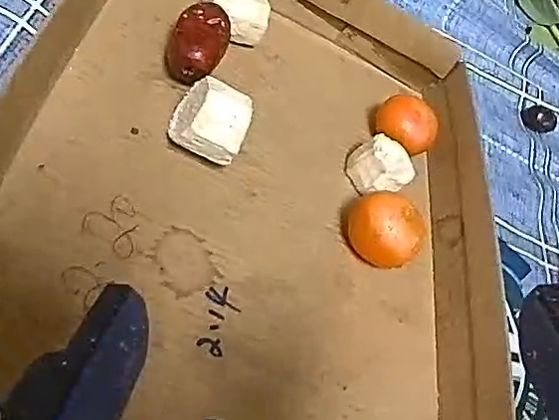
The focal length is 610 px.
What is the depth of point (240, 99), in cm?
24.3
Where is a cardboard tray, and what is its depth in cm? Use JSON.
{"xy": [356, 386], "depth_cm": 22.3}
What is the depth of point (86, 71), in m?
0.250
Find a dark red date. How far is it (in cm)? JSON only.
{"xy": [201, 36], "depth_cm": 26.9}
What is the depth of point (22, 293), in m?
0.176
